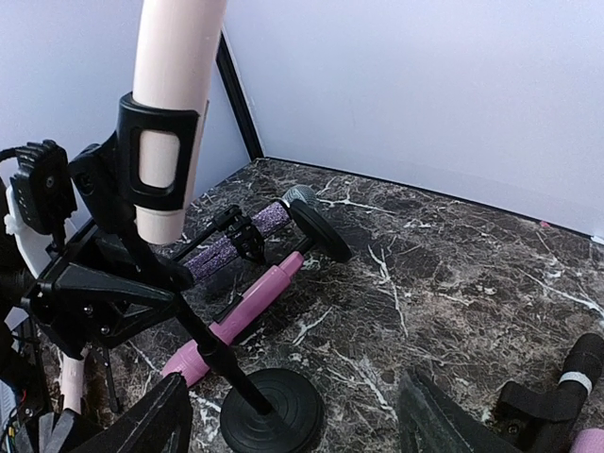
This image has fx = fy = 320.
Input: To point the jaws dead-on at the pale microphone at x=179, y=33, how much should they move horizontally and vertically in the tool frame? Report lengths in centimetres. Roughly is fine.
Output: 4 centimetres to the left / 11 centimetres up
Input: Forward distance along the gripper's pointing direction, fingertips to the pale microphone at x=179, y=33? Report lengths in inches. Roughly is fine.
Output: 2 inches
